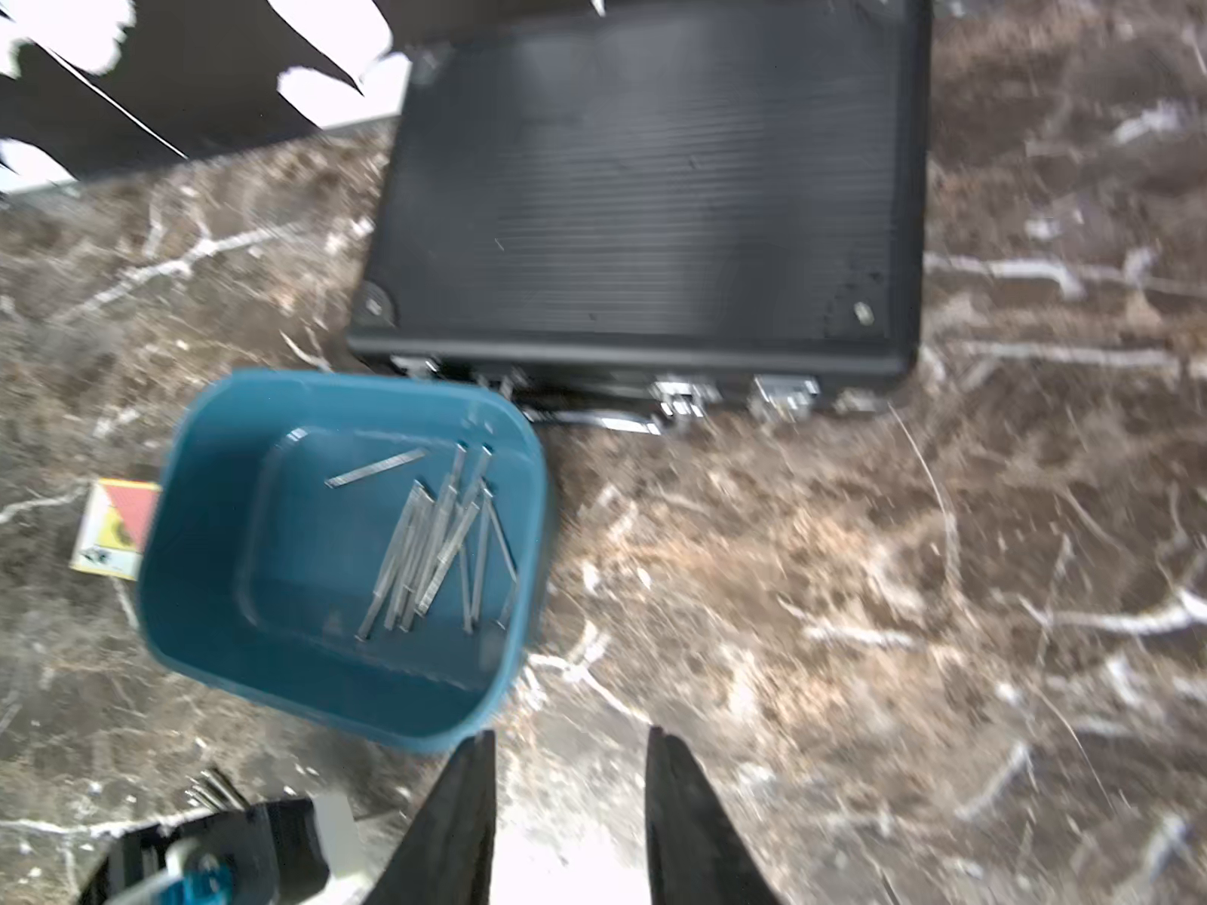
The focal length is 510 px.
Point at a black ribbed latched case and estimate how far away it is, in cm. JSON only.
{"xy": [653, 202], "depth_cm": 26.0}
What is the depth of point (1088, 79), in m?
0.27
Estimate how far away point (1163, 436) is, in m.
0.23
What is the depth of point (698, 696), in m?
0.26
